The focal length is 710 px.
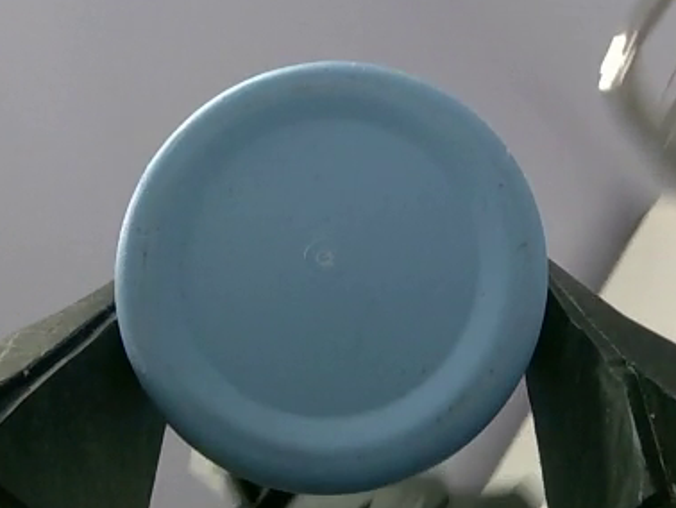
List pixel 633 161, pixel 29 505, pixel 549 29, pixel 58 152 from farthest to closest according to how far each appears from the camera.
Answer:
pixel 633 161
pixel 549 29
pixel 58 152
pixel 29 505

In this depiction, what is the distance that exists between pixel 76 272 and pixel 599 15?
631 mm

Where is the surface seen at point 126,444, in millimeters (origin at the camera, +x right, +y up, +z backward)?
(-34, -30, -117)

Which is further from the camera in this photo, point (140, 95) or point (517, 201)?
point (140, 95)

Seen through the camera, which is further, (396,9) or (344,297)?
(396,9)

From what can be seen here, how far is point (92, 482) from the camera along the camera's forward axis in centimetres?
10.5

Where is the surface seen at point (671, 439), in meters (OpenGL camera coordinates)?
(0.034, -0.019, -0.071)

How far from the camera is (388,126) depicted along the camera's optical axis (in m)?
0.106

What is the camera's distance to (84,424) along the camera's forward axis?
101 mm

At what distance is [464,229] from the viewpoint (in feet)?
0.335

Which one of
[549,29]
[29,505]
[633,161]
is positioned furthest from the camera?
[633,161]

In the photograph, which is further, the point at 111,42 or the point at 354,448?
the point at 111,42

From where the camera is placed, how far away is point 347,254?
10.2 centimetres

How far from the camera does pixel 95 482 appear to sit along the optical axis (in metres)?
0.105

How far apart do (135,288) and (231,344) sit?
16 mm

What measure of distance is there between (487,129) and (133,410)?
2.86 inches

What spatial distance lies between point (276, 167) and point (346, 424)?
38 mm

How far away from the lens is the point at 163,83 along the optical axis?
2.476 feet

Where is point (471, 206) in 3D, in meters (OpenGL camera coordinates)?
(0.020, 0.007, -0.103)

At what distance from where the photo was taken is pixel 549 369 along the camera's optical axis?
118 mm

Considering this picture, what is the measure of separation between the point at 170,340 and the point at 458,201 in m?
0.045

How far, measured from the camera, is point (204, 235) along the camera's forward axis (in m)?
0.103

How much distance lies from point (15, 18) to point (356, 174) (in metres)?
0.715
